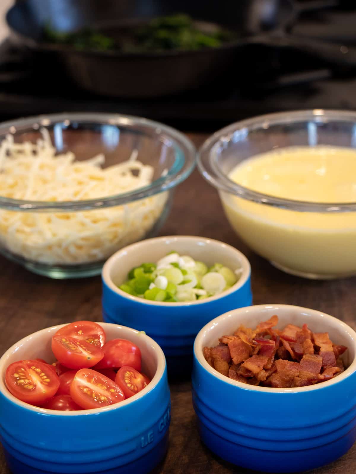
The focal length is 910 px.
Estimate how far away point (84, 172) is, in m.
0.705
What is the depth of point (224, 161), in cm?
71.0
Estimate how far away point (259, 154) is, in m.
0.745
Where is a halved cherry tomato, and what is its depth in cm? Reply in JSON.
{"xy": [32, 381], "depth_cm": 47.3}
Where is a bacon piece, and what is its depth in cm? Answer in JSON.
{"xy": [324, 348], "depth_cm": 50.0}
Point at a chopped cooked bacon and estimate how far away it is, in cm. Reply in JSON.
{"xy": [277, 355], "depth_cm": 50.8}
